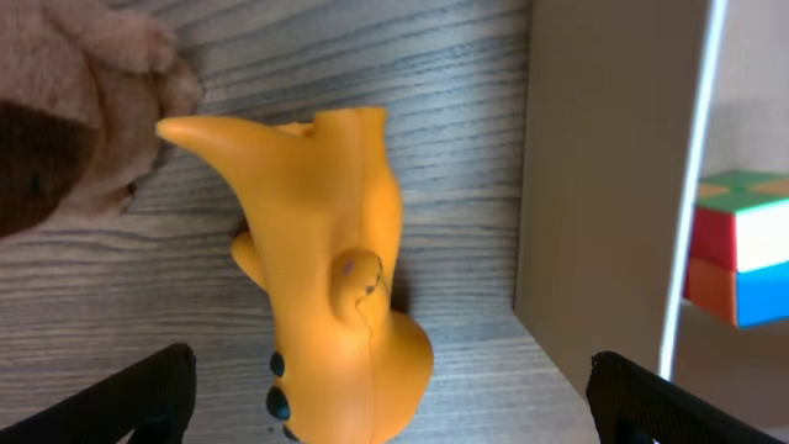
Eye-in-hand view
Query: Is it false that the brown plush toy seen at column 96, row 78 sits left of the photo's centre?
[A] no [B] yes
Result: [A]
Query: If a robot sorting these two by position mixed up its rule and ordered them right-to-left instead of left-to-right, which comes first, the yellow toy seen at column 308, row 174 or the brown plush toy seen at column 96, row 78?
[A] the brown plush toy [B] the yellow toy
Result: [B]
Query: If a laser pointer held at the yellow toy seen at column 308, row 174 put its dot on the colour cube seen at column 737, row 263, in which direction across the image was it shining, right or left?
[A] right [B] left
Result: [A]
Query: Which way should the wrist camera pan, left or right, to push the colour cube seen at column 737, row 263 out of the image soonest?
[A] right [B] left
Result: [B]
